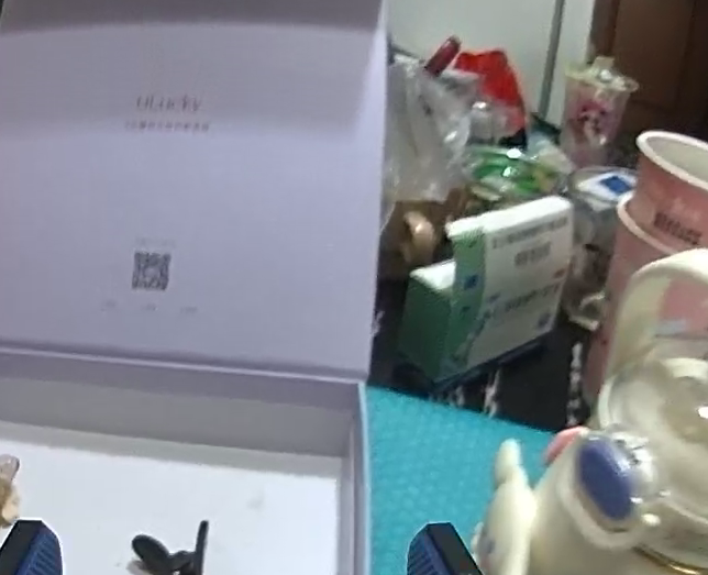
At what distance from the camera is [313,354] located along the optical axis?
1.071 ft

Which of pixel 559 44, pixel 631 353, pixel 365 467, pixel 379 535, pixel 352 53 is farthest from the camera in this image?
pixel 559 44

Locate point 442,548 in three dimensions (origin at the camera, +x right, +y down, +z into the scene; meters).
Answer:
(0.015, 0.041, 0.101)

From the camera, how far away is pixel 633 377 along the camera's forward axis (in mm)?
206

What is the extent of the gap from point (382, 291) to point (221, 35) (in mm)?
221

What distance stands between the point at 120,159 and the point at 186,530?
0.190m

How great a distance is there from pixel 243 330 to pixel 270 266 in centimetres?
3.4

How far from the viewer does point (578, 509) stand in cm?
19.1

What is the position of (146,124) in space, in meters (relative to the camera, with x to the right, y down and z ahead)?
(-0.104, -0.086, 0.332)

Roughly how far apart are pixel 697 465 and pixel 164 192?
0.267 meters

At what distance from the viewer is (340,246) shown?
0.331m

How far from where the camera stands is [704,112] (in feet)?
11.303

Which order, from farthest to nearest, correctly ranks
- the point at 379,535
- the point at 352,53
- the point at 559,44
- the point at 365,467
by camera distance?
the point at 559,44
the point at 352,53
the point at 379,535
the point at 365,467

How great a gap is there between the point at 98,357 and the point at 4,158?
12.2 centimetres

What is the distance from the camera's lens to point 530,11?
0.899 m

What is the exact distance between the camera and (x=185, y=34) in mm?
339

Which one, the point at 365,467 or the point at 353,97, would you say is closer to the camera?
the point at 365,467

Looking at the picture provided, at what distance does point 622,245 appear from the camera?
15.03 inches

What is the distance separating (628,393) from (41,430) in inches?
11.84

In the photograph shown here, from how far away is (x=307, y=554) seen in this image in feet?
0.983

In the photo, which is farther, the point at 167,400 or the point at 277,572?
the point at 167,400

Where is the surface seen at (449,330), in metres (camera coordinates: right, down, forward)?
(0.057, 0.025, 0.400)
